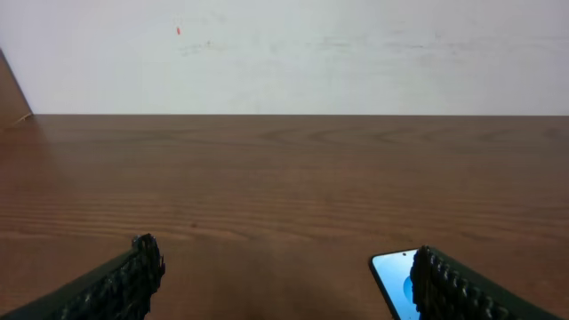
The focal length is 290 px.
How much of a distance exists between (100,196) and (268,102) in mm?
349

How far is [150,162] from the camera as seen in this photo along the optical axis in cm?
45.8

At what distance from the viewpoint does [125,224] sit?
0.34 m

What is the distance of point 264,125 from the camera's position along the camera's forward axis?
574mm

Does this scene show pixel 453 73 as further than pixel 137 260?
Yes

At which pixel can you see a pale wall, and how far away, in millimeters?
[284, 53], 555 millimeters

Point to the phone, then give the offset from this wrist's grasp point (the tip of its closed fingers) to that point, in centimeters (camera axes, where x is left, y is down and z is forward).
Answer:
(396, 276), offset (-10.4, 7.5, 17.5)

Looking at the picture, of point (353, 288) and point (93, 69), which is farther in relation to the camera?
point (93, 69)

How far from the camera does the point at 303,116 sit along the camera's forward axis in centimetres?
61.2

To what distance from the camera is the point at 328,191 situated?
394mm

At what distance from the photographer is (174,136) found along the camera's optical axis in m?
0.53

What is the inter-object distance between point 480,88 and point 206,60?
555 mm

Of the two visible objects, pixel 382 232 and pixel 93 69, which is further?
pixel 93 69

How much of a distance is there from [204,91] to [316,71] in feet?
0.77

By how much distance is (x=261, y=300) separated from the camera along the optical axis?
260 millimetres

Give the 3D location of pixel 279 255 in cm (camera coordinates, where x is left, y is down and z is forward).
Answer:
(0.8, 10.0, 30.2)

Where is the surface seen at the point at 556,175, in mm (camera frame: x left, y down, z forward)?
(-399, 23, 424)

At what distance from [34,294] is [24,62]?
0.53 meters

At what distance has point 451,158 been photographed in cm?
46.6
